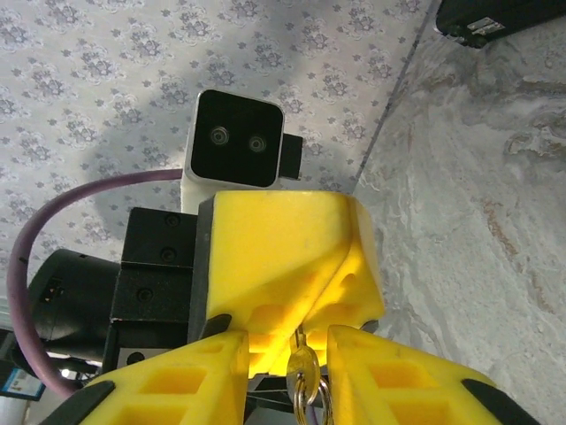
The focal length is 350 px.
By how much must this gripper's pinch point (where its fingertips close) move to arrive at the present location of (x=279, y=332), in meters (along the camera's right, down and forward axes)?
(-0.003, -0.003, 0.000)

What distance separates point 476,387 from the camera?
6.1 cm

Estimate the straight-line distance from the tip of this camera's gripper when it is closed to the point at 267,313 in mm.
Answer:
12

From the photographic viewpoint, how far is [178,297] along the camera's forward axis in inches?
5.30

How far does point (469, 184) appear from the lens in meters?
0.359

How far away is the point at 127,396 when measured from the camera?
0.197 ft

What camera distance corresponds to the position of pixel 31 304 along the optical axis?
175 mm

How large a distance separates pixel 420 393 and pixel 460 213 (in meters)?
0.340

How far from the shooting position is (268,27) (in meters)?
0.568

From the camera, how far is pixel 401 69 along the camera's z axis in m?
0.611

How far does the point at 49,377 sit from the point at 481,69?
478mm

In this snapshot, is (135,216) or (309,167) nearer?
(135,216)

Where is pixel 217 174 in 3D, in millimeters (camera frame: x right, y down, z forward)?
(-30, -16, 152)

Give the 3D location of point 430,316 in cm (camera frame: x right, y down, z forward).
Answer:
(14.9, 10.7, 35.2)

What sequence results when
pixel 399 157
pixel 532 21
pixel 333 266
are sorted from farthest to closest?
pixel 399 157, pixel 532 21, pixel 333 266

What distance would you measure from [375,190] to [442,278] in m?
0.228

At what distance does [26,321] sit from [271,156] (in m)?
0.131

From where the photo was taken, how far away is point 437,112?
18.01 inches

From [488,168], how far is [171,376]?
1.173 feet

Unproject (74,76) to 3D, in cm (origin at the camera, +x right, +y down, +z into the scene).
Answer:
(-34.2, -22.0, 55.7)

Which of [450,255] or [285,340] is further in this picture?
[450,255]

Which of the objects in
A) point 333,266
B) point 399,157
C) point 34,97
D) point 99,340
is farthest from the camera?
point 34,97

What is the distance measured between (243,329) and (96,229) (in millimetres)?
635

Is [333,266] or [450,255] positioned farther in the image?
[450,255]

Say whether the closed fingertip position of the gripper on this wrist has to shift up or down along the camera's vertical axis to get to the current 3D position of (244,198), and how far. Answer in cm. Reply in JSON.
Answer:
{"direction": "up", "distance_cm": 3.9}

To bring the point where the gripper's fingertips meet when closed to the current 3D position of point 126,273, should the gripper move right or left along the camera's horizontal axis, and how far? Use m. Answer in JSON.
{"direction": "left", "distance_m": 0.062}

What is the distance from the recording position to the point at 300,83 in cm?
60.0
